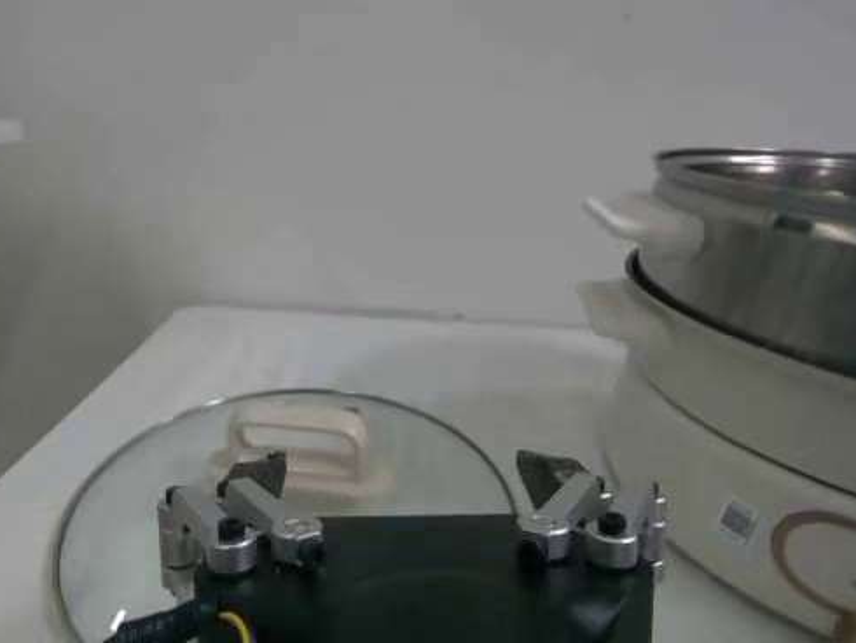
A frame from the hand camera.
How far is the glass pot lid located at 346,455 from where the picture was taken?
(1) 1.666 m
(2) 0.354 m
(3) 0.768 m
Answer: (2)
